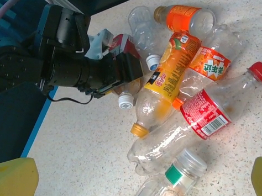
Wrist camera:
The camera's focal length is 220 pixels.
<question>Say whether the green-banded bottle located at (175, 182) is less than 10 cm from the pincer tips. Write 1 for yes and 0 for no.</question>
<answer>0</answer>
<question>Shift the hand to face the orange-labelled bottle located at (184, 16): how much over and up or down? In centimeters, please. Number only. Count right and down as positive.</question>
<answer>(7.8, -1.4)</answer>
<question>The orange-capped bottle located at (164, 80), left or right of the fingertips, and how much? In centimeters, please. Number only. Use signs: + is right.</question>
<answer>3.9</answer>
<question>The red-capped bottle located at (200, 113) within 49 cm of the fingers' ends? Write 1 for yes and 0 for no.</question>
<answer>1</answer>
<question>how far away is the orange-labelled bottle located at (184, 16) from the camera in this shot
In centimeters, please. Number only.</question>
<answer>39.9</answer>
